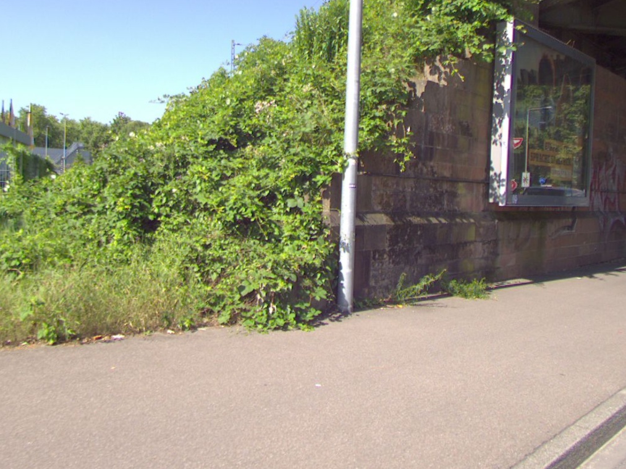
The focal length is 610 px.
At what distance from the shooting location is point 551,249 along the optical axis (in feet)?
39.0

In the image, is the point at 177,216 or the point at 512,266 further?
the point at 512,266

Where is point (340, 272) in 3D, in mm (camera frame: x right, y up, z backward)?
(289, -406, -6957)

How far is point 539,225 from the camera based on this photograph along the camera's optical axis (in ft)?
37.4

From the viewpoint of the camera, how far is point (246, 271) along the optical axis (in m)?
6.17

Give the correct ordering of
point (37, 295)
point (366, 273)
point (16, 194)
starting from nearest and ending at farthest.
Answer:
point (37, 295) < point (366, 273) < point (16, 194)

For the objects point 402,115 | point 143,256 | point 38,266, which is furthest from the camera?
point 402,115

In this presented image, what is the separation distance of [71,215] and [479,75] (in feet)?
20.5

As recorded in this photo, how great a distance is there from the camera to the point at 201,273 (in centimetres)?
659

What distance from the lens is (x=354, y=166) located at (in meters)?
7.32

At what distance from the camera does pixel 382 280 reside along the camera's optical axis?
769 cm

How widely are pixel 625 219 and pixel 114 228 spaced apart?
1247cm

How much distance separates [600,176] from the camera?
46.2 feet

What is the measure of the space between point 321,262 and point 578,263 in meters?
8.41

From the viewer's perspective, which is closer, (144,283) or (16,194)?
(144,283)

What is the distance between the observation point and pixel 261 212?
689cm

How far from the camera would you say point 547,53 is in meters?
10.6

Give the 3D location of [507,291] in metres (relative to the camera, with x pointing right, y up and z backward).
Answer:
(2.69, -0.76, -9.01)

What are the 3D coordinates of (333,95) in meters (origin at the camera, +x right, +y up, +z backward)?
(0.26, 1.78, -8.17)

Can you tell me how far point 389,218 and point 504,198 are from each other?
9.43 ft

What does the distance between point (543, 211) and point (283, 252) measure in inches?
269

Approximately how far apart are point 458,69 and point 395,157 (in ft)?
7.80

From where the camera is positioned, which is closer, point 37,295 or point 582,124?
point 37,295
